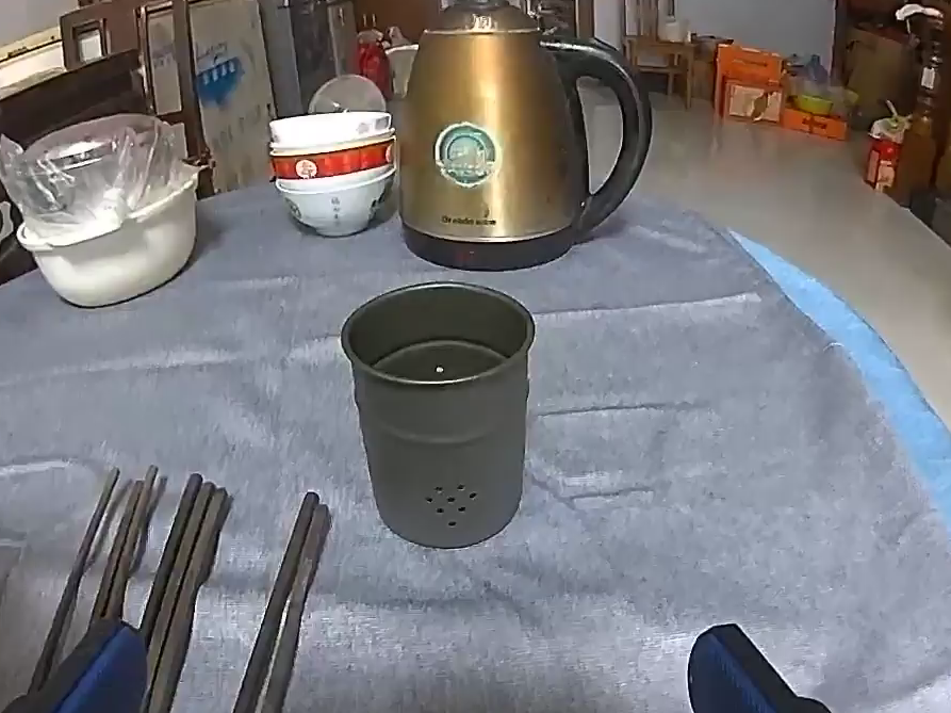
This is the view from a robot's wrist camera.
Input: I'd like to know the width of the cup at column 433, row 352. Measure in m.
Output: About 0.071 metres
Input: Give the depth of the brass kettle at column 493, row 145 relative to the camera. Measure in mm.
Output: About 450 millimetres
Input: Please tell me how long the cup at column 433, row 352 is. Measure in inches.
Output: About 4.7 inches
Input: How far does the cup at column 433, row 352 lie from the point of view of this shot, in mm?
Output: About 305 millimetres
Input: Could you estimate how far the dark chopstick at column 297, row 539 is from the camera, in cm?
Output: About 30.6 centimetres
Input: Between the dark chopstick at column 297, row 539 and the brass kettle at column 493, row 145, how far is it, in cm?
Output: About 32.2 centimetres
